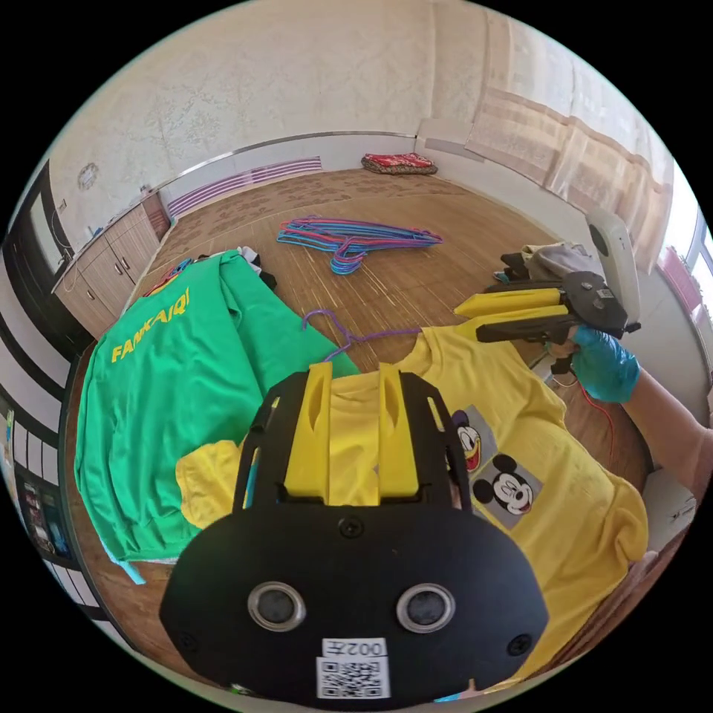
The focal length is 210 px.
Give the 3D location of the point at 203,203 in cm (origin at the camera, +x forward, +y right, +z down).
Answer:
(114.6, -131.4, -133.0)

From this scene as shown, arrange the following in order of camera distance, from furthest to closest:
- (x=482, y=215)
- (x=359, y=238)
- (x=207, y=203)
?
(x=207, y=203) > (x=482, y=215) > (x=359, y=238)

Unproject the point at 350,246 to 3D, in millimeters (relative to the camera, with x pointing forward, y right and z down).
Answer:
(525, -23, -317)

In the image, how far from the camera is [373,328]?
1.358 ft

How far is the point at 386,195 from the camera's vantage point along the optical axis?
38.00 inches

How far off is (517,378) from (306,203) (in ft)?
3.860

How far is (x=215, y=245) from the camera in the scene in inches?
27.48

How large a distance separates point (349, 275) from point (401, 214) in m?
0.557

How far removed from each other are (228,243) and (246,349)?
683 mm

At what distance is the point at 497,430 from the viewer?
0.293m

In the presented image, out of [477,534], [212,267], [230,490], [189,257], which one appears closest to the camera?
[477,534]

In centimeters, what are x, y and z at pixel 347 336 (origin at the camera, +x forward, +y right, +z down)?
(40.2, -2.2, -5.1)

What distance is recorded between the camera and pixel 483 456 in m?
0.276

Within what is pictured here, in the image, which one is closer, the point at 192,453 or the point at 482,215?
the point at 192,453

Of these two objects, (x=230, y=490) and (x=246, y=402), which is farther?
(x=246, y=402)

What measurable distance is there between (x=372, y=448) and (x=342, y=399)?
3.08 inches

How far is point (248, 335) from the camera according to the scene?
0.348 metres

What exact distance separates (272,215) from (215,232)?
1.053 feet

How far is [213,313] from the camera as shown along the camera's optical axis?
338 millimetres

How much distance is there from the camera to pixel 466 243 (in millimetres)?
652

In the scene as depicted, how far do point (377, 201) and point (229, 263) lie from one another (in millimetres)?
863

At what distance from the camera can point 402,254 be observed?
1.895 ft

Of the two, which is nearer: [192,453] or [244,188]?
[192,453]
